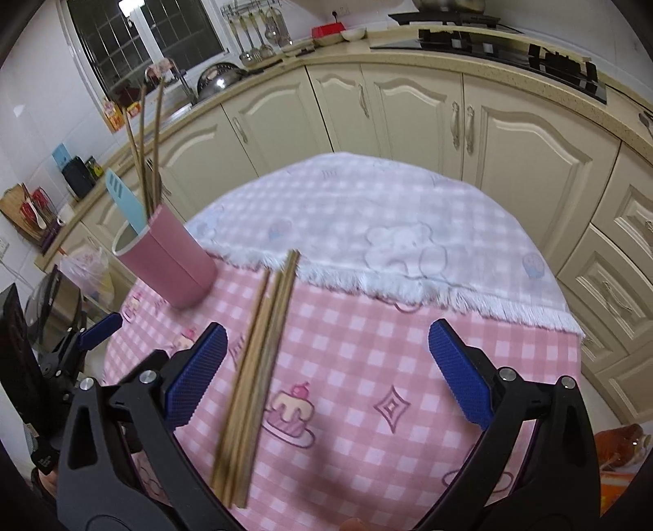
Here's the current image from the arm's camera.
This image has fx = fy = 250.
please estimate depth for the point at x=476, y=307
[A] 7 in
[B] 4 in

A

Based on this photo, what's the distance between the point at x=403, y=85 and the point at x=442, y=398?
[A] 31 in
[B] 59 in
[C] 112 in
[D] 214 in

A

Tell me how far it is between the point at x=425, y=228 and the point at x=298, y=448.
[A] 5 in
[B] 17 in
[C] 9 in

C

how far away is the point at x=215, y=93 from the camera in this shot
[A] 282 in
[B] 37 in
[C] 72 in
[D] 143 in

B

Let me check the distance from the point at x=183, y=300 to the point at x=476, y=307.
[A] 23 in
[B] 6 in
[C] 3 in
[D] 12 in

D

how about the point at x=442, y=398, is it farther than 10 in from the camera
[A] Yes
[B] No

B

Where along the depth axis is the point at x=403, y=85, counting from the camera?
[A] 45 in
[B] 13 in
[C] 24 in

C

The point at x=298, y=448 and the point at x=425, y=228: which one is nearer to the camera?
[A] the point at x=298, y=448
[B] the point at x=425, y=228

A

